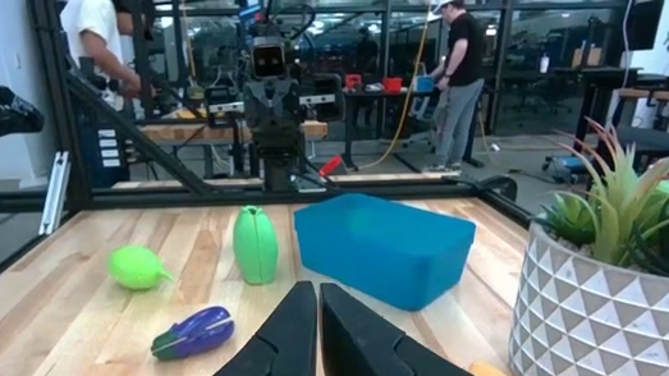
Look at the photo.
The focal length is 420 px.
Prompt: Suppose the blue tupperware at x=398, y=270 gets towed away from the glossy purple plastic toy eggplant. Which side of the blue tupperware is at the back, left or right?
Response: left

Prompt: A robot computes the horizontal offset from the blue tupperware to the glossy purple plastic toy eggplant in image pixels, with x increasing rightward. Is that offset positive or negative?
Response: negative

